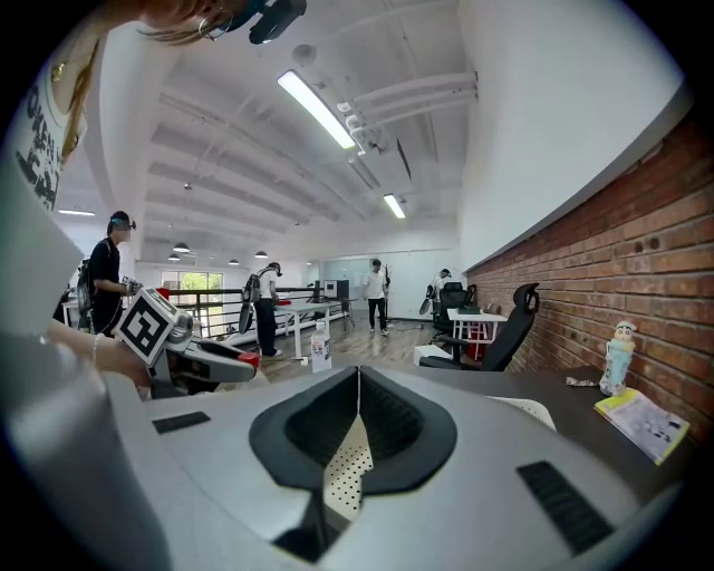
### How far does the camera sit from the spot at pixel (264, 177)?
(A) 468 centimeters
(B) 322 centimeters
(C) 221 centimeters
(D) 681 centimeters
B

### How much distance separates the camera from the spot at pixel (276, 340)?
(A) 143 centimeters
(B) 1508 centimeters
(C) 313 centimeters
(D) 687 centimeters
C

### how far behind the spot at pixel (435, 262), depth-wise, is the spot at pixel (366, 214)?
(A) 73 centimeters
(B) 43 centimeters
A

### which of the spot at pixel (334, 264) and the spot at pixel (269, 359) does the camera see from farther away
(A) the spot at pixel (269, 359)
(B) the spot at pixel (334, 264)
B

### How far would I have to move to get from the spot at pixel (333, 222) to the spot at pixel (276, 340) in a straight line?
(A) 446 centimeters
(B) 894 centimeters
A

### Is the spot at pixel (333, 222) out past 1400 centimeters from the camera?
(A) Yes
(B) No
B

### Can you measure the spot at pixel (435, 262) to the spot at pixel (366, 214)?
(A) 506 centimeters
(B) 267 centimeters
B

